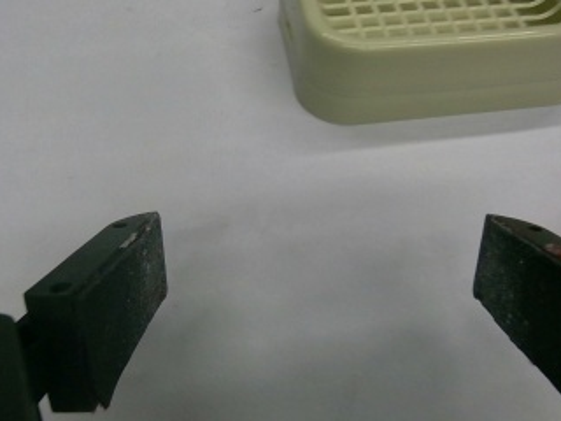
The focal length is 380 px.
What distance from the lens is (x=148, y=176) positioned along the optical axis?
0.135 m

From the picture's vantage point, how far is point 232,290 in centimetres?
11.5

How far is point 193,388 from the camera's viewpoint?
0.102 meters

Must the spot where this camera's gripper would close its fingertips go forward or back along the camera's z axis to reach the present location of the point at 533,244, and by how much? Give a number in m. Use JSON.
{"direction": "back", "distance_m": 0.041}

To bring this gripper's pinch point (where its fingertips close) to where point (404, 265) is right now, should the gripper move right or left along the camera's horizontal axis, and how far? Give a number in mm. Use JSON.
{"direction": "right", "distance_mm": 28}

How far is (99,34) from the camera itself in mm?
174

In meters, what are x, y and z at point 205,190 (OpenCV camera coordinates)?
(-0.026, -0.007, 0.133)

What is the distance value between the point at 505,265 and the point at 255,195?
0.259 feet

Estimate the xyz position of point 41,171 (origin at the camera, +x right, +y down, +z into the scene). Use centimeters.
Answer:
(-8.6, -1.4, 13.6)

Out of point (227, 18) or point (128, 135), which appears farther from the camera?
point (227, 18)

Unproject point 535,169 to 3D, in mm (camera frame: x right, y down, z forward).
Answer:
(94, -15, 139)

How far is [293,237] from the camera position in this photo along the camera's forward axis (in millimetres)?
124

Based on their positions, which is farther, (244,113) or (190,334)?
(244,113)

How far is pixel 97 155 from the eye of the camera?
0.459 feet

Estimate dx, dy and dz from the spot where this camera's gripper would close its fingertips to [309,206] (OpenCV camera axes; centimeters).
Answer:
(-0.1, -0.9, 1.7)

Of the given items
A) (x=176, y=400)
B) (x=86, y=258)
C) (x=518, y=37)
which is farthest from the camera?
(x=518, y=37)

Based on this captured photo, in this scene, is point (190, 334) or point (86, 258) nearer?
point (86, 258)

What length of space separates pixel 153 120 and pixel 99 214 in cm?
4.4

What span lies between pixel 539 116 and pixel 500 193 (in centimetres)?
4.6

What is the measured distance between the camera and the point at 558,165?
0.140 meters

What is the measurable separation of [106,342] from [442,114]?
14.0 centimetres

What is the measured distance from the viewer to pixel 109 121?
14.8 cm

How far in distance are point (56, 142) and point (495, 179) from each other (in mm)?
162

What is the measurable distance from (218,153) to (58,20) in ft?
0.370

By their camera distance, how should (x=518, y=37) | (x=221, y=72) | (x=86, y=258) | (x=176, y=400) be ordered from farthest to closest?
1. (x=221, y=72)
2. (x=518, y=37)
3. (x=176, y=400)
4. (x=86, y=258)

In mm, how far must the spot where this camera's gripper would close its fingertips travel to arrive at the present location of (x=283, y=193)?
25

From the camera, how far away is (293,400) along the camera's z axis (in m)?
0.100
